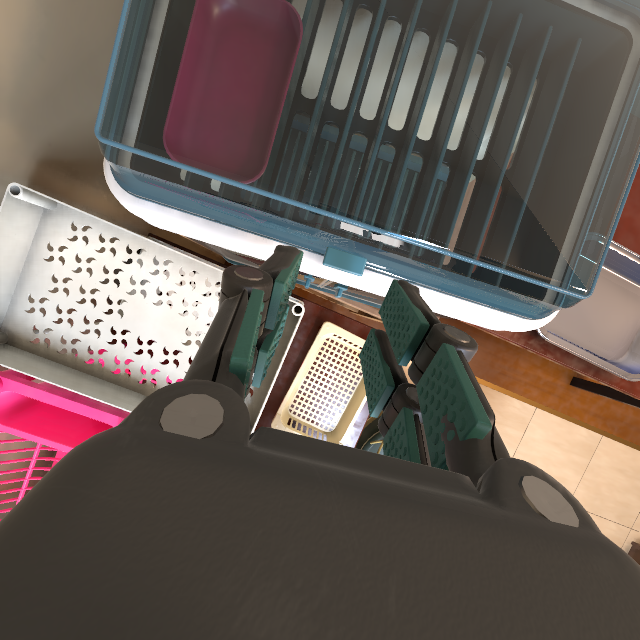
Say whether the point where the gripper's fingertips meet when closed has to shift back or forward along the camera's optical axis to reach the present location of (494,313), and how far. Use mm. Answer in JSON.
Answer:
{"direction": "forward", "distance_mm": 95}

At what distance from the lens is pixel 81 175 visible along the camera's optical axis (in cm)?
40.3

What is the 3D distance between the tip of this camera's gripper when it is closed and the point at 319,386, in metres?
0.520

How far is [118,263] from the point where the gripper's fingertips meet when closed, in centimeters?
33.9

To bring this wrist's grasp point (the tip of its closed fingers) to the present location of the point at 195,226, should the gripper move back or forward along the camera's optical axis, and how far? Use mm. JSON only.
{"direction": "forward", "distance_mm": 76}

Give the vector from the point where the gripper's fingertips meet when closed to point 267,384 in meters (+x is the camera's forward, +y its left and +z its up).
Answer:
(0.230, 0.077, -0.085)

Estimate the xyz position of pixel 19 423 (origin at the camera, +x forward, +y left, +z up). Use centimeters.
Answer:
(35.5, 39.9, -13.7)

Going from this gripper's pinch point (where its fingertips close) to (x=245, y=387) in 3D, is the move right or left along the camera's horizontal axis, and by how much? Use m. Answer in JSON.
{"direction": "left", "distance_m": 0.022}

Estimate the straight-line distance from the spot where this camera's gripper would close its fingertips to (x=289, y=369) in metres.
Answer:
0.509

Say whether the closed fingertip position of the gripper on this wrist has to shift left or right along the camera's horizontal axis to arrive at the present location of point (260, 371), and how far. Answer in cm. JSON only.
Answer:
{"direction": "left", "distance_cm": 3.1}

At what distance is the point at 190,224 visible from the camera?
20.5 cm

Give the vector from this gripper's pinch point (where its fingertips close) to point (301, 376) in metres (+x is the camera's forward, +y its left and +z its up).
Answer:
(0.471, 0.048, -0.125)

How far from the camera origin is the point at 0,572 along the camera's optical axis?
20 millimetres

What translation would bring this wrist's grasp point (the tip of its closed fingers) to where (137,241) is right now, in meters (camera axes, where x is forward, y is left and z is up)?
(0.205, 0.235, 0.100)

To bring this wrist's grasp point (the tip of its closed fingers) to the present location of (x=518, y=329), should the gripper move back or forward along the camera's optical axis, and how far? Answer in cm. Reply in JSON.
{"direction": "forward", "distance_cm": 10.1}

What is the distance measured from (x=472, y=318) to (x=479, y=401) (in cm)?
19.5

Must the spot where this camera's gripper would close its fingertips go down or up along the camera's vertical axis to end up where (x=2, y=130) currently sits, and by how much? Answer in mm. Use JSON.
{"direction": "up", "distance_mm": 212}

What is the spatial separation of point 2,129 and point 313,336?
1.731ft

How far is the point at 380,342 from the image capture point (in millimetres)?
136

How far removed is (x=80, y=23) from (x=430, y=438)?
568 millimetres
